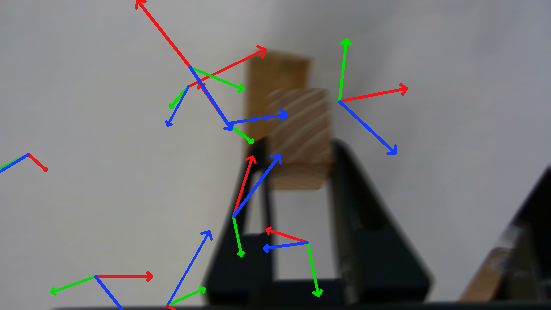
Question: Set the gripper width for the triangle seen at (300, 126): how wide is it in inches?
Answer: 1.0

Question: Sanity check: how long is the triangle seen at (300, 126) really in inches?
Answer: 1.8

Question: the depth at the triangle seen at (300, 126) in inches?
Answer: 4.3

